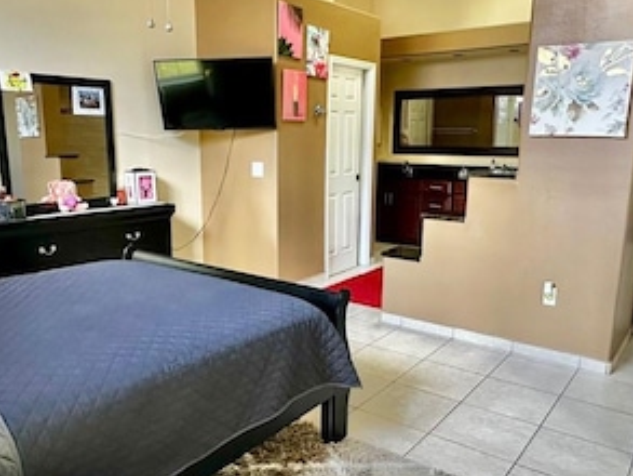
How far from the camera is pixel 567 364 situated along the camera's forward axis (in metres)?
3.34

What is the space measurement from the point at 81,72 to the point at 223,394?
9.93 feet

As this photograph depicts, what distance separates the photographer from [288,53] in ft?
14.1

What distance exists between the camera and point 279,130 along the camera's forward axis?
435 centimetres

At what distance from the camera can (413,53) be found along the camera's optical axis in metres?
5.96

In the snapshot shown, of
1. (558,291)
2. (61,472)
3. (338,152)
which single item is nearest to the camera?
(61,472)

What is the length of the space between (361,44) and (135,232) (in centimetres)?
273

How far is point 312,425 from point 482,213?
1.72 meters

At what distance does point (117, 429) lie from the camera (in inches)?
59.8

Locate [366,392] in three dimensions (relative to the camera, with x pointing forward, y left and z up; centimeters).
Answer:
(297, -26, -84)

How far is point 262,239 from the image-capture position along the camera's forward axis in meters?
4.58

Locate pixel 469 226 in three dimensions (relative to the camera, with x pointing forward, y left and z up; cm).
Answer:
(357, -96, 7)

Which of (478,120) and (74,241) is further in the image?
(478,120)

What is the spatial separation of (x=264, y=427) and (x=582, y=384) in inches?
77.0

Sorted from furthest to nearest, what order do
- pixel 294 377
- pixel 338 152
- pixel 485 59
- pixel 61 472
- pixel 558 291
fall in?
pixel 485 59 → pixel 338 152 → pixel 558 291 → pixel 294 377 → pixel 61 472

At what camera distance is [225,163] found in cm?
466

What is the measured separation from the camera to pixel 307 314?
224cm

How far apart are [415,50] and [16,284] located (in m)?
4.73

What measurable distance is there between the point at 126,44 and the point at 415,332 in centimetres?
300

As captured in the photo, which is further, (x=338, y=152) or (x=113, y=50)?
(x=338, y=152)

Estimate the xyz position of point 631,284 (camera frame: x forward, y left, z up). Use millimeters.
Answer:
(3622, -1999, -304)

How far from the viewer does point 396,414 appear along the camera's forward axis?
2747mm
